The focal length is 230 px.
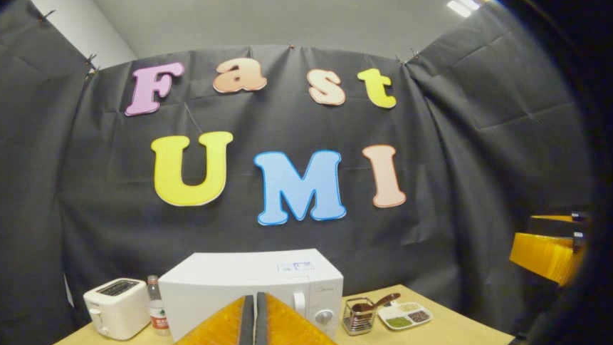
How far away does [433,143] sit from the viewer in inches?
45.88

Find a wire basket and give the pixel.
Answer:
[359, 316]

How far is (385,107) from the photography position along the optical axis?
1198 millimetres

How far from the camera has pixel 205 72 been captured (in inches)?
38.36

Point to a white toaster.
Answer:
(117, 307)

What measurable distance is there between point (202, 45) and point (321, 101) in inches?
84.03

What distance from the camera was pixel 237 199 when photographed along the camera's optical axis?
2.788 ft

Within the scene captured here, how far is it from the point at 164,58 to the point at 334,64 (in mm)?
967

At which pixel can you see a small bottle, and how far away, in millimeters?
[156,309], 429 millimeters

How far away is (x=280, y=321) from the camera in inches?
3.91

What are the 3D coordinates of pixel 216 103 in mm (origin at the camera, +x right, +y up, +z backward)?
(-387, 367, -932)

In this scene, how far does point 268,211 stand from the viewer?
871 millimetres

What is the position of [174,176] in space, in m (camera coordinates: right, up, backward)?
(-0.511, -0.010, -0.784)

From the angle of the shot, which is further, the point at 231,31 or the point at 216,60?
the point at 231,31

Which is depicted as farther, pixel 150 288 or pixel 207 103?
pixel 207 103

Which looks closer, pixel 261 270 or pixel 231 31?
pixel 261 270

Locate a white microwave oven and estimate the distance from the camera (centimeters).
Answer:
[253, 287], 41.7 centimeters

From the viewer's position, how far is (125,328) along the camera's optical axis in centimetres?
33.3

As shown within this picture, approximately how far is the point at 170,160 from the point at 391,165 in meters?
1.00

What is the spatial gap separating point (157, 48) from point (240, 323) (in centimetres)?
314.6

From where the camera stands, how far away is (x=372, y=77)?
1240mm
